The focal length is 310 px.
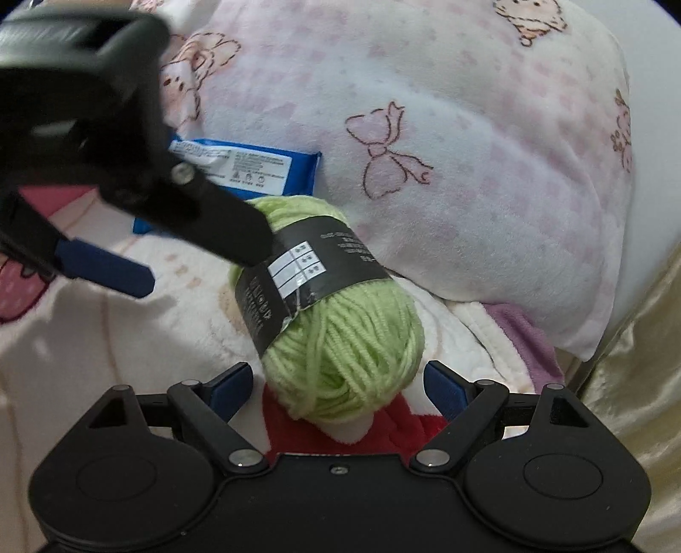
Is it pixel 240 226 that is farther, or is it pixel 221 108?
pixel 221 108

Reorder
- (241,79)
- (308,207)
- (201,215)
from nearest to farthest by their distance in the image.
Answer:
(201,215)
(308,207)
(241,79)

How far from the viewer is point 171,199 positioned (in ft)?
0.20

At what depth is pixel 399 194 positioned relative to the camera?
0.708ft

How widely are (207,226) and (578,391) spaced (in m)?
0.65

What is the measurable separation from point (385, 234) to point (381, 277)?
10.2 cm

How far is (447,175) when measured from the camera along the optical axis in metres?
0.20

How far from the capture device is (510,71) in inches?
7.24

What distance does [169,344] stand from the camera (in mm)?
149

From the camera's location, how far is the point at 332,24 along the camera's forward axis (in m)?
0.20

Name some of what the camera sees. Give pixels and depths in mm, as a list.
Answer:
- bow-print pillow [468,170]: 202 mm
- pink blanket [85,340]: 128 mm

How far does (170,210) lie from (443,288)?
0.707 feet

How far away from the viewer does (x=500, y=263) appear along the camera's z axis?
0.705ft

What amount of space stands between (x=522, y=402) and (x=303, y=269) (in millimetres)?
97

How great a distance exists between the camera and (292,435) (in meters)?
0.14

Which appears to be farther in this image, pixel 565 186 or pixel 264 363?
pixel 565 186

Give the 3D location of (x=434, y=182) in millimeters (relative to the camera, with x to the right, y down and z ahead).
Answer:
(67, -79, 207)

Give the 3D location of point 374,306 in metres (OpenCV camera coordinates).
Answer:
(0.014, 0.005, 0.125)
